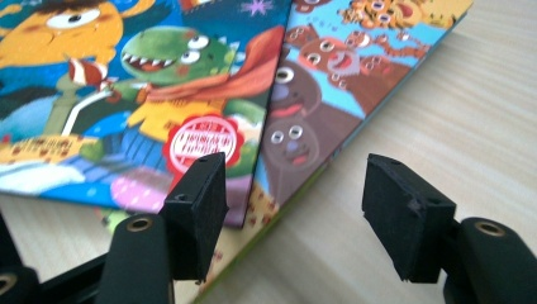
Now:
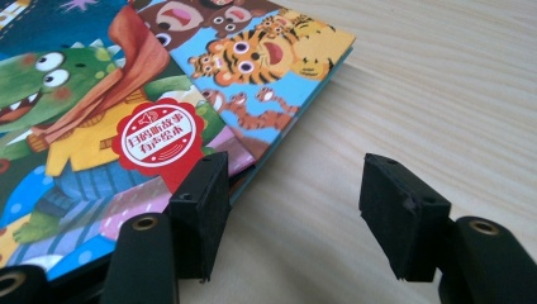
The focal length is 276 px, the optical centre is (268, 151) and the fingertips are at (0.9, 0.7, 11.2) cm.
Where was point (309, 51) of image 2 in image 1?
[435, 10]
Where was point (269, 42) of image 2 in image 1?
[400, 3]
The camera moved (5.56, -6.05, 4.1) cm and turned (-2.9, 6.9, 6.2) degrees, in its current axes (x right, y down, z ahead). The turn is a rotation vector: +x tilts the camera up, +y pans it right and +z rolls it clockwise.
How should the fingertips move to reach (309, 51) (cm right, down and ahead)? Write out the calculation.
Match in image 1: (435, 10)
Lens distortion: small
Corrected for the turn = (435, 10) rotated by (2.9, -6.9, -6.2) degrees = (380, -14)
Parallax in x = 380 - 309 = 71 px
Pixels from centre = 380 - 268 = 112 px
Depth = (focal length * move right - pixels from centre * move ahead) / parallax = (276 * 5.56 - 112 * 4.1) / 71 = (1534.56 - 459.2) / 71 = 1075.36 / 71 = 15.1 cm
Right of the camera = (x - centre x) * depth / focal length = (309 - 268) * 15.1 / 276 = 2.2 cm
Down from the camera = (y - centre y) * depth / focal length = (51 - 151) * 15.1 / 276 = -5.5 cm
From the fingertips = (right, down, depth) - fingertips = (2.2, -5.5, 15.1) - (0.9, 0.7, 11.2) = (1.3, -6.2, 3.9) cm
Would closing now pinch that exact spot? no
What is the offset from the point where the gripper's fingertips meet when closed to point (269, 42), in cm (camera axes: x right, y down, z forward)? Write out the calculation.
Match in image 1: (400, 3)
Lens distortion: small
Corrected for the turn = (400, 3) rotated by (2.9, -6.9, -6.2) degrees = (348, -20)
Parallax in x = 348 - 269 = 79 px
Pixels from centre = 348 - 268 = 80 px
Depth = (focal length * move right - pixels from centre * move ahead) / parallax = (276 * 5.56 - 80 * 4.1) / 79 = (1534.56 - 328) / 79 = 1206.56 / 79 = 15.3 cm
Right of the camera = (x - centre x) * depth / focal length = (269 - 268) * 15.3 / 276 = 0.1 cm
Down from the camera = (y - centre y) * depth / focal length = (42 - 151) * 15.3 / 276 = -6.0 cm
From the fingertips = (right, down, depth) - fingertips = (0.1, -6.0, 15.3) - (0.9, 0.7, 11.2) = (-0.8, -6.7, 4.1) cm
Would closing now pinch that exact spot? no
